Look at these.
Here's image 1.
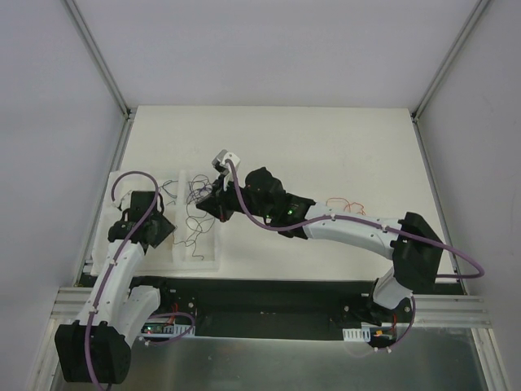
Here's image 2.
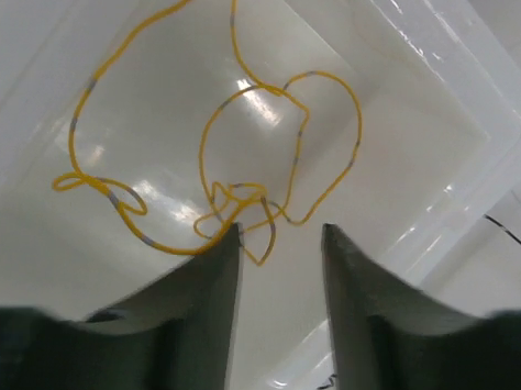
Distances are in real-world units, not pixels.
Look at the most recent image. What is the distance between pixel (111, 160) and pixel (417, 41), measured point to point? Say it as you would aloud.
Five inches.
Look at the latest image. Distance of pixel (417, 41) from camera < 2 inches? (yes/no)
No.
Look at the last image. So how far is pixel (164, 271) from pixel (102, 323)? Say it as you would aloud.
Six inches.
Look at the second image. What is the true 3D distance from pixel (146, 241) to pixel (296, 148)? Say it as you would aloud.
Three inches.
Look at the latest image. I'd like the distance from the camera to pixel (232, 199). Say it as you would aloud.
Eight inches.
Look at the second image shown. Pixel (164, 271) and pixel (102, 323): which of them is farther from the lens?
Pixel (164, 271).
